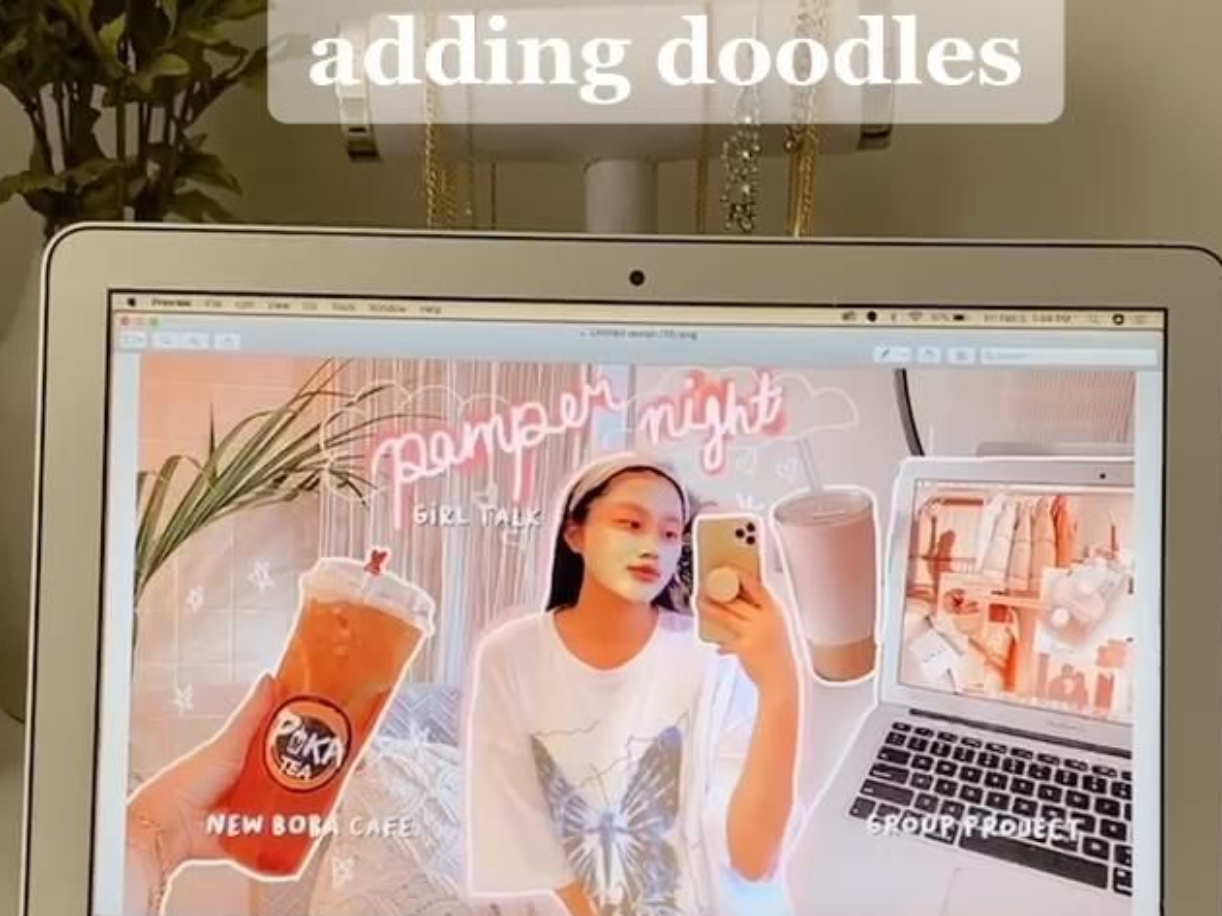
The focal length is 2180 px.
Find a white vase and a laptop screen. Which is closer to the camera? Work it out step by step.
White vase: at (10, 488), depth ≈ 76.1 cm
Laptop screen: at (634, 638), depth ≈ 58.7 cm
Comparison: 58.7 < 76.1
Closer to the camera: laptop screen
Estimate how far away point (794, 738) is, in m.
0.584
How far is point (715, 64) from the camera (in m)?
0.685
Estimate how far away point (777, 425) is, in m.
0.590
